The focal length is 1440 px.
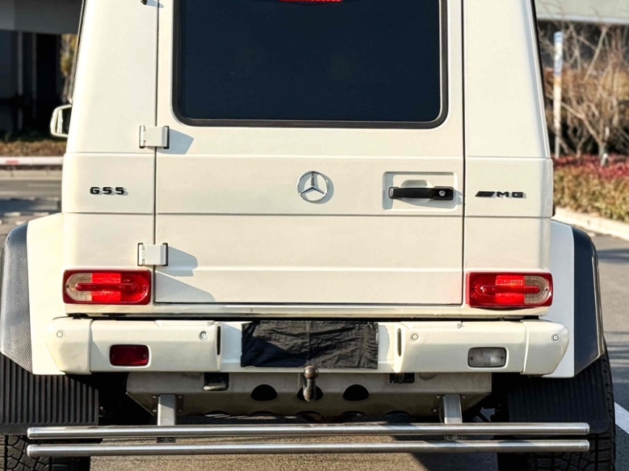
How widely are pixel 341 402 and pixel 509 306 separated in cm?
72

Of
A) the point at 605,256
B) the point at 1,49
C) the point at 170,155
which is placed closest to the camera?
the point at 170,155

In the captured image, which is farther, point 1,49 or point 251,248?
point 1,49

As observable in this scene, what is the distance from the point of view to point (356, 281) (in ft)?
17.2

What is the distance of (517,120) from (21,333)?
1989mm

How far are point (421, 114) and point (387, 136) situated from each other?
16 centimetres

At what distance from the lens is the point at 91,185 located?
5.14 meters

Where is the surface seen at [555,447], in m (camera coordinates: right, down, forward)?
(0.86, 0.75, 5.10)

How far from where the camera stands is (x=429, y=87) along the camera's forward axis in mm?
5336

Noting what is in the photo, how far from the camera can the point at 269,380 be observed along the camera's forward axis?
17.2ft

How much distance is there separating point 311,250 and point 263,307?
27 centimetres

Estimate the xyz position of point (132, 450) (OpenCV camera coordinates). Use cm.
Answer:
(-63, 75, 499)

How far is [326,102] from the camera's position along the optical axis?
531 cm

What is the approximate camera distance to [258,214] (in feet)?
17.1

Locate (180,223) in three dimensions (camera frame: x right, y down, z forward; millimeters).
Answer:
(-485, -42, 5202)

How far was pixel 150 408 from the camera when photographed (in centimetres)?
552

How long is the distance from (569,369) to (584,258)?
495 millimetres

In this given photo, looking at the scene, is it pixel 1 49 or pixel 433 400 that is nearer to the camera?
pixel 433 400

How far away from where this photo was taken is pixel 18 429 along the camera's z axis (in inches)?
206

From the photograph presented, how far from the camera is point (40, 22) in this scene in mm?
44351

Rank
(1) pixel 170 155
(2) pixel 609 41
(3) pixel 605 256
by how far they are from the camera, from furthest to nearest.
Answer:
(2) pixel 609 41
(3) pixel 605 256
(1) pixel 170 155

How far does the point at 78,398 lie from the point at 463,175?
163 cm

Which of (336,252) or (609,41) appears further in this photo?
(609,41)
